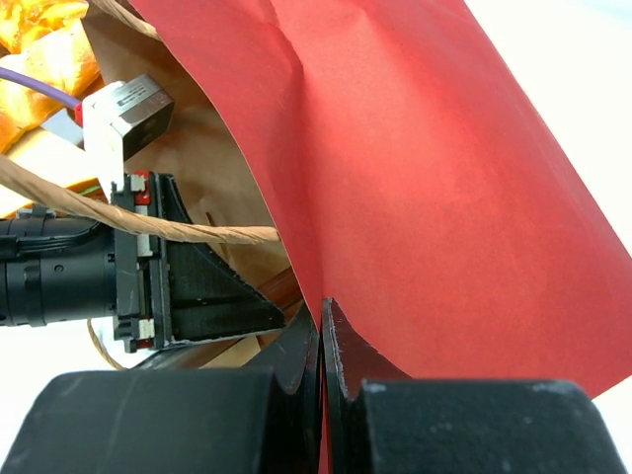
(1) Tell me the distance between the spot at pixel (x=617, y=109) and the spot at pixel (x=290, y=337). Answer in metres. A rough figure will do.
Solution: roughly 0.46 m
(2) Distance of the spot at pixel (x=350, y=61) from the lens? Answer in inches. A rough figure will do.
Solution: The camera is 9 in from the spot at pixel (x=350, y=61).
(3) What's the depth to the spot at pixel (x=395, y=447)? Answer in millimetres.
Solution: It's about 31 mm away.
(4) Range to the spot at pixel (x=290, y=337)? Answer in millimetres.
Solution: 103 mm or so.
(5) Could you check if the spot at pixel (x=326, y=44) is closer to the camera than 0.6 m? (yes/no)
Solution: yes
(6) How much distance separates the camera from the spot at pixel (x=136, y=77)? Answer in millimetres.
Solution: The depth is 221 mm.
